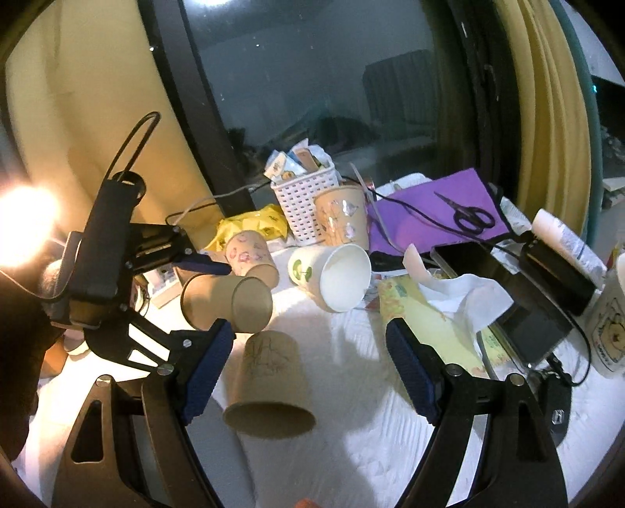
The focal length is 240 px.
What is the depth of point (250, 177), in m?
0.497
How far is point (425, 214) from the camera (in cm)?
30.4
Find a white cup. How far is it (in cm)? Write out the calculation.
Pixel: (335, 276)
Endpoints: (328, 246), (331, 311)
Size in pixels = √((331 − 328)² + (311 − 246)²) = 65 px
Physical size ≈ 6.8 cm
Depth = focal length × physical size / size in pixels = 240 × 6.8 / 65 = 25.1 cm
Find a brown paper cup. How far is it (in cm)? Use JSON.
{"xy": [283, 399], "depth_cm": 14.3}
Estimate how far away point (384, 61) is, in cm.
50.0
